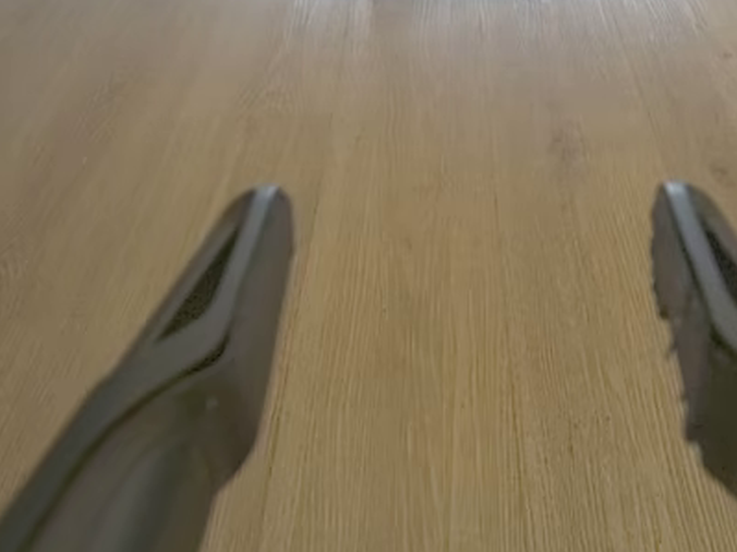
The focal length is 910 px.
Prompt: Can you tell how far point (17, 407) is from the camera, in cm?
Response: 82.5 centimeters

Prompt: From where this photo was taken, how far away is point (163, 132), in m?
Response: 1.089 meters

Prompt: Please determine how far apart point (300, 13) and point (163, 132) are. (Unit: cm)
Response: 29.9 centimeters

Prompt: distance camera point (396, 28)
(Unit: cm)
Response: 120.2 centimeters

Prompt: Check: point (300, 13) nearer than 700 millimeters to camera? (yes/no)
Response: no

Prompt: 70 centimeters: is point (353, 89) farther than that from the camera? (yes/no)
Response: yes

